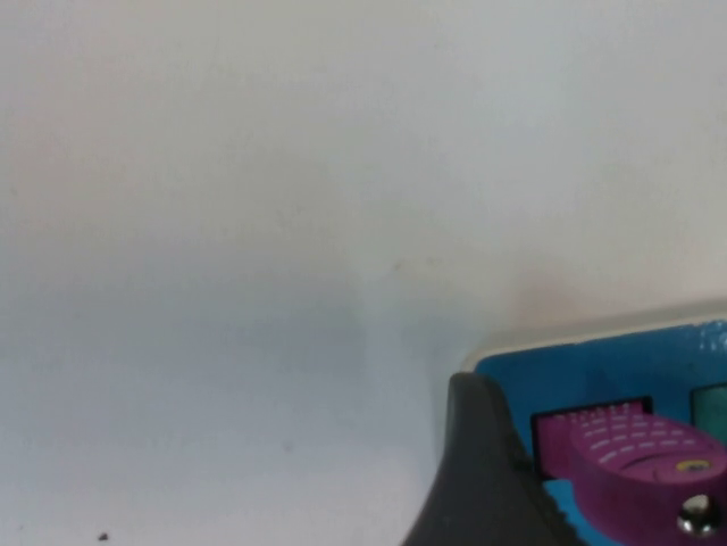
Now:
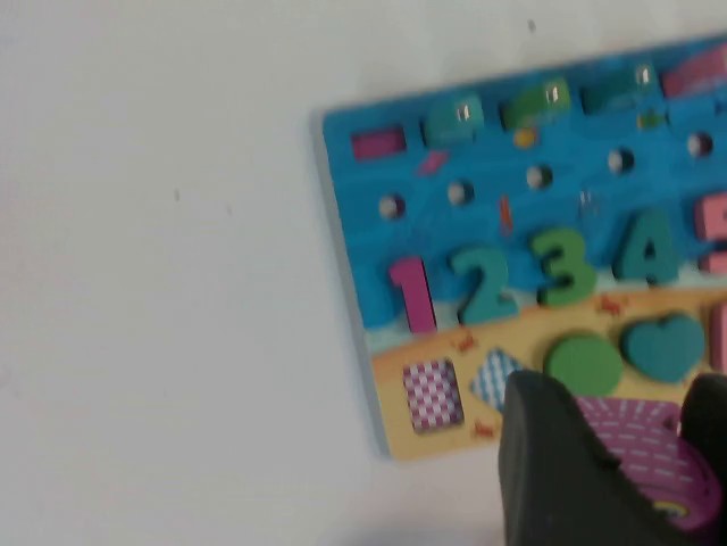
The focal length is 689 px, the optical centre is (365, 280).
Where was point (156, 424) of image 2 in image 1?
out of view
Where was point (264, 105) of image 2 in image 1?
[282, 328]
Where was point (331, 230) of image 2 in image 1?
out of view
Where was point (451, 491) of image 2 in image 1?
out of view
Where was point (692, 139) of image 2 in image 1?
out of view
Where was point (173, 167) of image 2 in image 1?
[55, 467]
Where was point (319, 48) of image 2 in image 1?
[420, 202]
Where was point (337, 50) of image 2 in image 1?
[462, 210]
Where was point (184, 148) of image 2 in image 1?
[85, 422]
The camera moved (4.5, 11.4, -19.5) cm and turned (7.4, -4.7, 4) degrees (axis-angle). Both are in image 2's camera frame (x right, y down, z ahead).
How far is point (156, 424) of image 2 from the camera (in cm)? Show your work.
Same point in image 1: out of view, so can't triangulate
Estimated depth ≈ 33.0 cm
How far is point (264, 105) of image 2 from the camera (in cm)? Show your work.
Same point in image 1: (282, 328)
Lens distortion: small
Corrected for the turn = (282, 328) rotated by (-7.4, 4.7, -4) degrees = (345, 422)
Parallax in y = 422 − 105 = 317 px
Pixels from centre = 422 − 280 = 142 px
Depth = (focal length × move down − pixels from centre × move ahead) ÷ parallax = (689 × 11.4 − 142 × (-19.5)) ÷ 317 = (7854.6 − (-2769)) ÷ 317 = 10623.6 ÷ 317 = 33.5 cm
